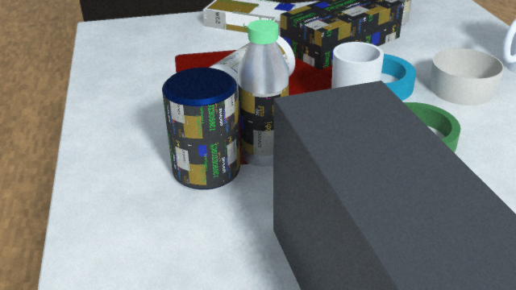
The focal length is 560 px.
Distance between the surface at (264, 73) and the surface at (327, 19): 11.4 inches
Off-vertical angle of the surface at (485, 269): 90 deg
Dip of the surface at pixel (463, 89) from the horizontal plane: 86 deg
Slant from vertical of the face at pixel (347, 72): 1 deg
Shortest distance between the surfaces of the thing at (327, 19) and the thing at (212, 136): 9.4 inches
